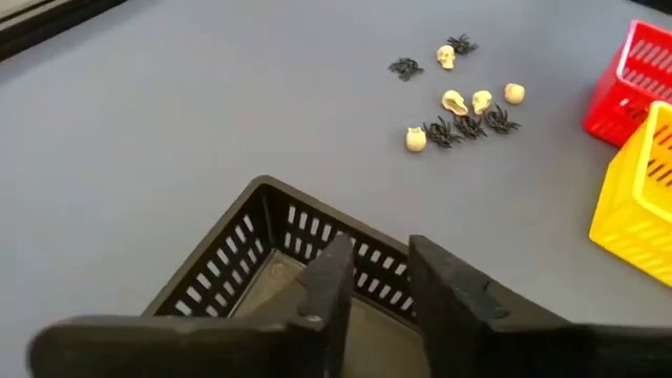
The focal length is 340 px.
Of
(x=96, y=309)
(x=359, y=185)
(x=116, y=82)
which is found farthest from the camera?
(x=116, y=82)

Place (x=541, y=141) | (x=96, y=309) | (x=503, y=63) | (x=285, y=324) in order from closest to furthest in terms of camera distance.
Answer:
(x=285, y=324) → (x=96, y=309) → (x=541, y=141) → (x=503, y=63)

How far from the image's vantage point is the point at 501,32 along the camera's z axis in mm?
368

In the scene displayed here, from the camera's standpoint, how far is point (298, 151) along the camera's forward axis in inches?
9.78

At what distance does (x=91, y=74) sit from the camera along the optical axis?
10.32 inches

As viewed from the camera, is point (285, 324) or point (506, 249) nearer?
point (285, 324)

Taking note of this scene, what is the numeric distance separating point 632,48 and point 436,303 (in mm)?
385

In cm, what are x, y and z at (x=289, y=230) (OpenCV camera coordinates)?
(-2.7, 2.1, 18.4)

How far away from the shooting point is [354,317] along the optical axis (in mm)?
188

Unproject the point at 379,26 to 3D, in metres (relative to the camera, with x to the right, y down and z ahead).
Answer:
(0.042, -0.169, 0.344)

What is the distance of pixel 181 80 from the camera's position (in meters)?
0.271

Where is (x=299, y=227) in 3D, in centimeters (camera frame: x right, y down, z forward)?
(-2.1, 1.8, 18.0)

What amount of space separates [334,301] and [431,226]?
176mm

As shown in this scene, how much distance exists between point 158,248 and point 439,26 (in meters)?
0.338

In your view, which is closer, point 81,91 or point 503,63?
point 81,91

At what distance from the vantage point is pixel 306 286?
0.070 meters

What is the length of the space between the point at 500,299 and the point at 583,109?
1.100 ft

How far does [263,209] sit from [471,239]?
0.141 metres

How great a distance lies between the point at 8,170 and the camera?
0.211 m

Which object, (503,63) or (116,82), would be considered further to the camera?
(503,63)

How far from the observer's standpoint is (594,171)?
27.5 cm

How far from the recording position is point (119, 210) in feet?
0.680

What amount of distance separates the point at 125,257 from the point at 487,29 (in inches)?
15.62
